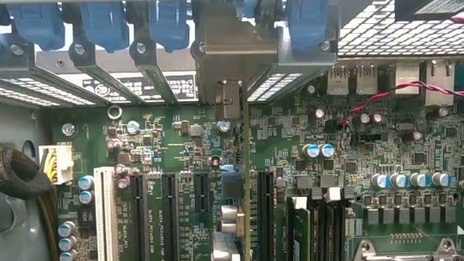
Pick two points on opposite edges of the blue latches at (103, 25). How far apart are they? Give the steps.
Actual size ≈ 1.2 cm
Opposite edges: (84, 30), (126, 21)
Size in the image = √((126 - 84)² + (30 - 21)²) = 43 px
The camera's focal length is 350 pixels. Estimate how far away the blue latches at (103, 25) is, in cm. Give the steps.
Depth = focal length × actual size / size in the image = 350 × 1.2 / 43 = 9.8 cm
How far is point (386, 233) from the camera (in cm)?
23.2
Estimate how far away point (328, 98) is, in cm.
22.2
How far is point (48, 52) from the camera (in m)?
0.122
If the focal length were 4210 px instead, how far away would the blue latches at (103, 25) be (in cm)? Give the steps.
Depth = focal length × actual size / size in the image = 4210 × 1.2 / 43 = 117.5 cm
